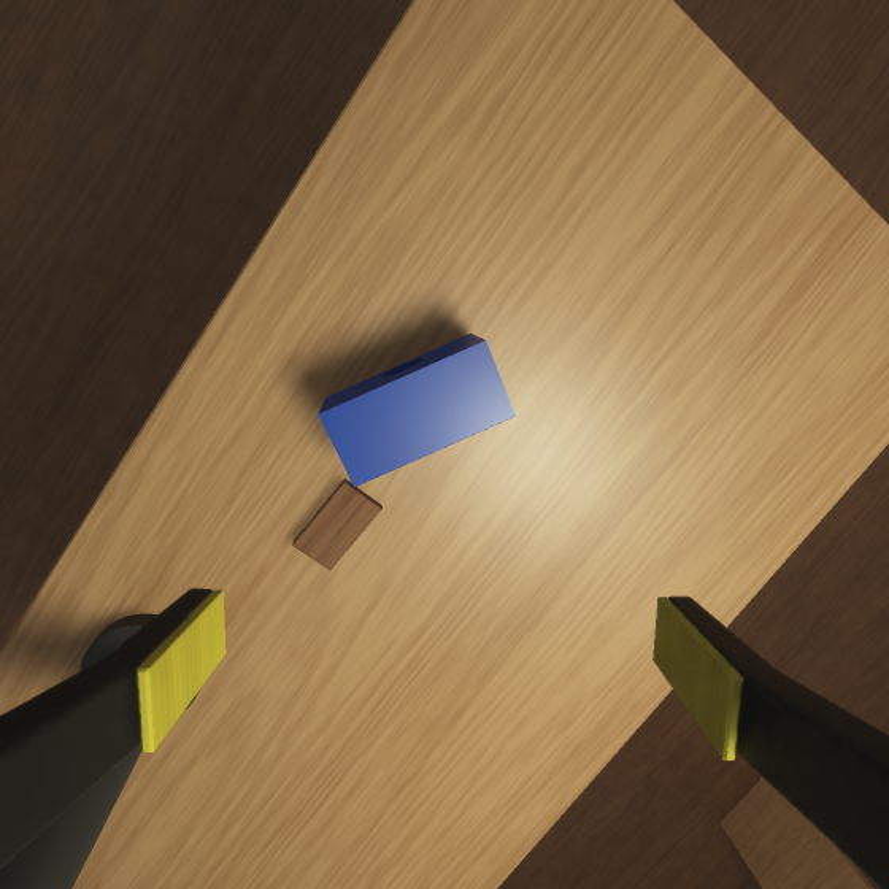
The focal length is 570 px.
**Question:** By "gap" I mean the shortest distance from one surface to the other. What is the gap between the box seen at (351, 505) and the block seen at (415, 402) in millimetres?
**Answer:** 17

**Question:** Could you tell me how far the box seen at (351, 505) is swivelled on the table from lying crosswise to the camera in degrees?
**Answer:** 50

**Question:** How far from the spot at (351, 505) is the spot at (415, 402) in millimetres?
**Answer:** 114

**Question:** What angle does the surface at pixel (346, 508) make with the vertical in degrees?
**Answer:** 90

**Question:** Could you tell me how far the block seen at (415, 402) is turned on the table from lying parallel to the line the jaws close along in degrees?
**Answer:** 24

